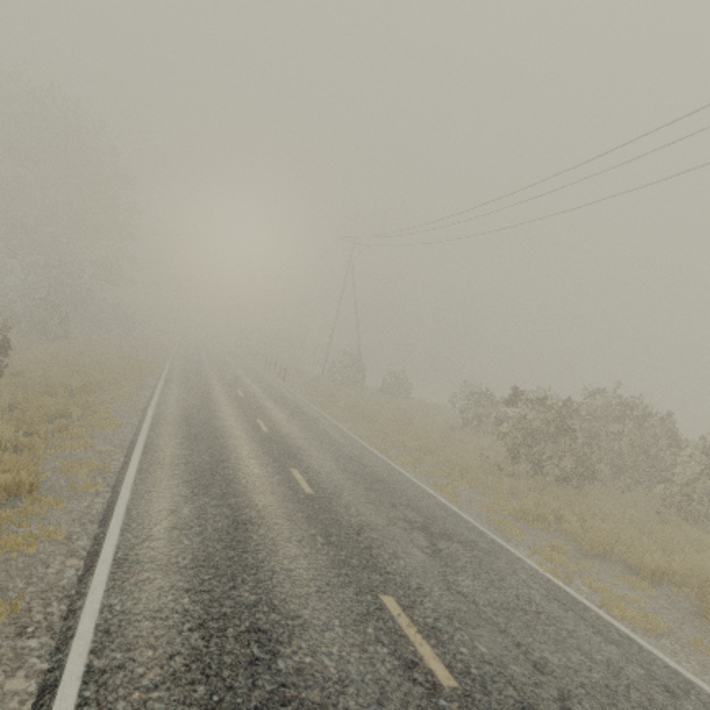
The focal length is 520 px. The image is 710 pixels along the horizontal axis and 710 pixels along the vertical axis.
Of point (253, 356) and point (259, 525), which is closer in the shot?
point (259, 525)

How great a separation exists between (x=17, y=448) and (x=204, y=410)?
7.61 m

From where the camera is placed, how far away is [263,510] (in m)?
9.25

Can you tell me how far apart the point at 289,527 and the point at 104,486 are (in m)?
3.76

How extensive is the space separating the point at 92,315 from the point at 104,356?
64.3 feet

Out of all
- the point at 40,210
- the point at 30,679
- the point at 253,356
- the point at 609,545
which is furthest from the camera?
the point at 253,356

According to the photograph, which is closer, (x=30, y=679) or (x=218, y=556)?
(x=30, y=679)

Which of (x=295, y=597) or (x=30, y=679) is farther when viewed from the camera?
(x=295, y=597)

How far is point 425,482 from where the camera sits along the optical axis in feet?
48.8

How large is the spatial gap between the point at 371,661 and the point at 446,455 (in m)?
14.5

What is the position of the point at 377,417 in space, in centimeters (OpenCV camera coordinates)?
(98, 309, 2554)

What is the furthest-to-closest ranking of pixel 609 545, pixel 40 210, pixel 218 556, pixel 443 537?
pixel 40 210 > pixel 609 545 > pixel 443 537 > pixel 218 556

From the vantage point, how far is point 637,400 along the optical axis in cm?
1939

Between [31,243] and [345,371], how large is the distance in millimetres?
27692

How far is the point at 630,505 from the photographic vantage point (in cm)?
1630

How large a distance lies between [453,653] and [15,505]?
690 cm

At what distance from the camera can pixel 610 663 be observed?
6663 mm

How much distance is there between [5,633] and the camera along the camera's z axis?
4938 millimetres

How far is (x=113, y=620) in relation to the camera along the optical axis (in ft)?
17.3

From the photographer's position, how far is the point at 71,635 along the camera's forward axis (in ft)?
16.3

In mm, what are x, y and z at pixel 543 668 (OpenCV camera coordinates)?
(2109, 3583, 6107)

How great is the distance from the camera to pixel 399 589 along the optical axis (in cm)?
726

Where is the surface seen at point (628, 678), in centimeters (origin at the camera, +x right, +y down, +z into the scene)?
(318, 382, 641)
